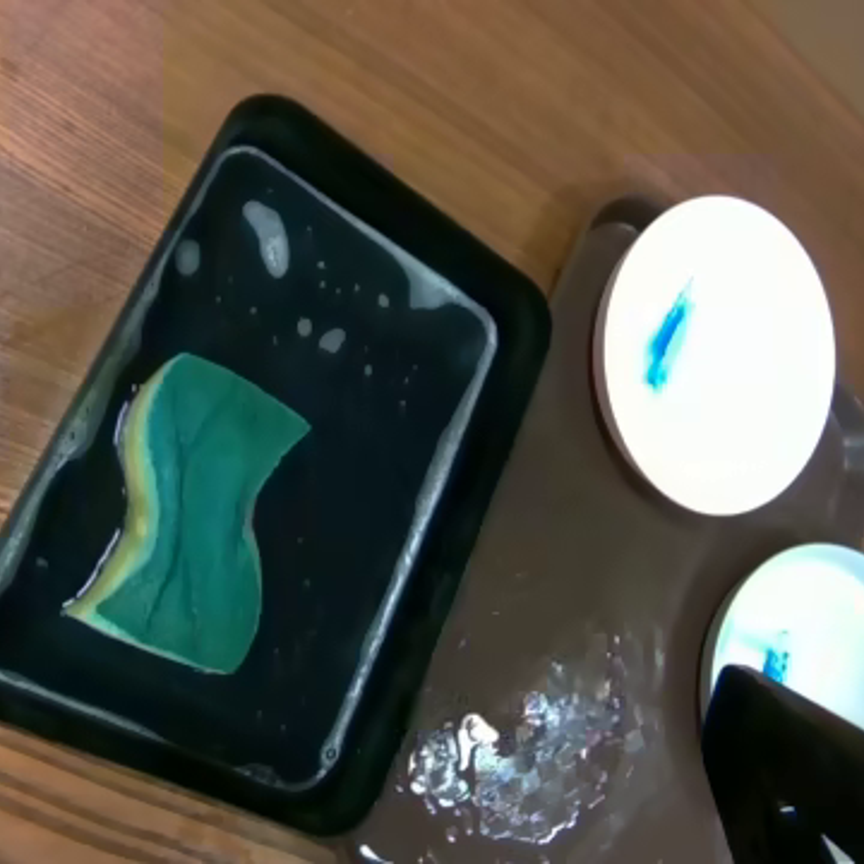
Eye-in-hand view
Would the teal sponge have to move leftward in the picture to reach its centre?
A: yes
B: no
B
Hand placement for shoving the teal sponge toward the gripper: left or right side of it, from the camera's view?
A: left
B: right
A
